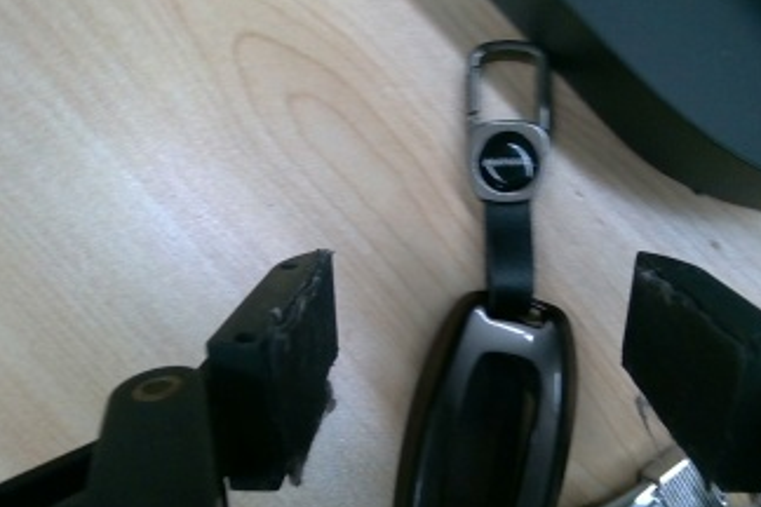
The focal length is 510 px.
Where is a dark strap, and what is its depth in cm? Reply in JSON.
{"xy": [508, 217], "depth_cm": 13.0}
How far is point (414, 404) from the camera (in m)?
0.13
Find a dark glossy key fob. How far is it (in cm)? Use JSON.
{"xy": [492, 411], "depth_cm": 12.7}
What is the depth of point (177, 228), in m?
0.14
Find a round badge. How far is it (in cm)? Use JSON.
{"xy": [508, 158], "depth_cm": 13.0}
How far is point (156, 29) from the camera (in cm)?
13.6
